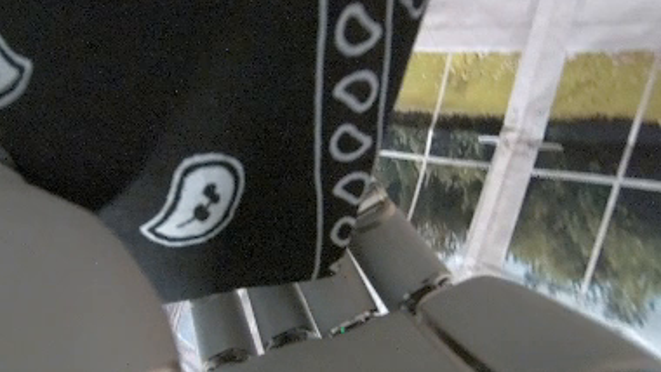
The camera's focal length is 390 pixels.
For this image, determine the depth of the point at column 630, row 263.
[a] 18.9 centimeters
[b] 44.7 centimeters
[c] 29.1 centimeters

b

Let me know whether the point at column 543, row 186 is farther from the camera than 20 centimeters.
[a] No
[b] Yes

b

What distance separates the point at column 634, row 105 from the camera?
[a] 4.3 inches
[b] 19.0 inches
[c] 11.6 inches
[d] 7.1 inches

b

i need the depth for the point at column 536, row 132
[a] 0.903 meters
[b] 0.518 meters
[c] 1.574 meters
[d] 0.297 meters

b

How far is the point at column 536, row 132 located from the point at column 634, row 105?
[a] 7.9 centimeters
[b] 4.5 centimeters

a

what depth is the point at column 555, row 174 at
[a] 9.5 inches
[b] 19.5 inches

b

